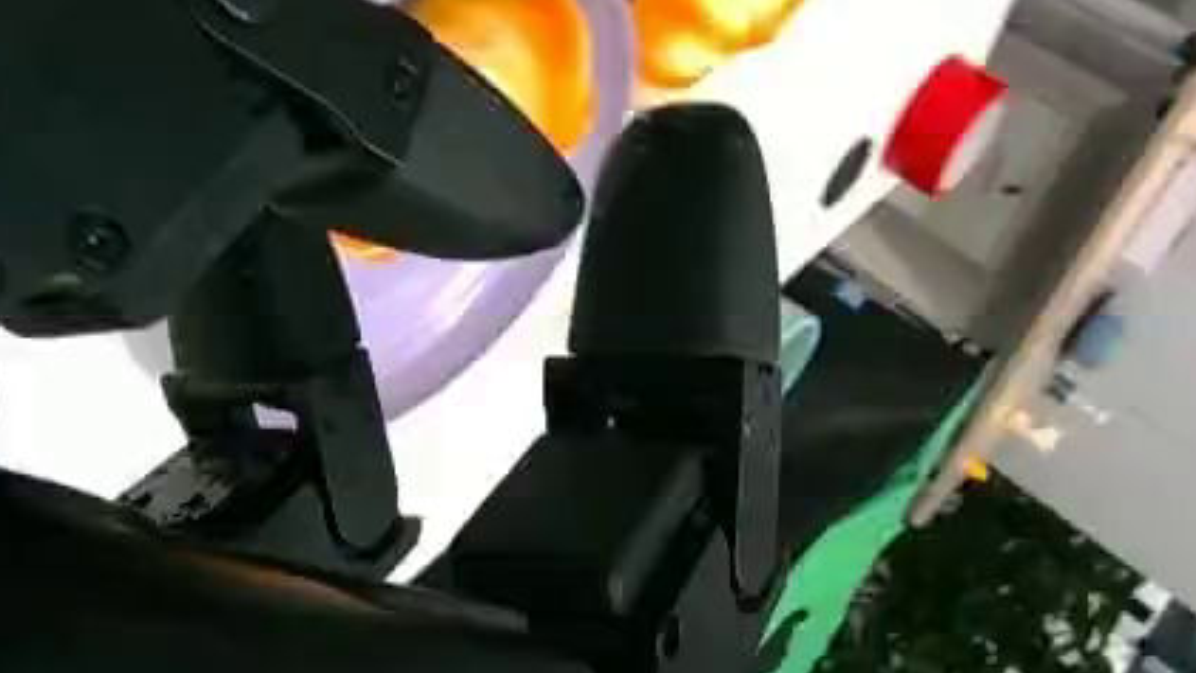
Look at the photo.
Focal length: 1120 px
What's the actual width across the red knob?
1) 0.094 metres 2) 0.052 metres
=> 1
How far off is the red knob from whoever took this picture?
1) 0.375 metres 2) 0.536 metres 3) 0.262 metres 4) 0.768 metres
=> 4
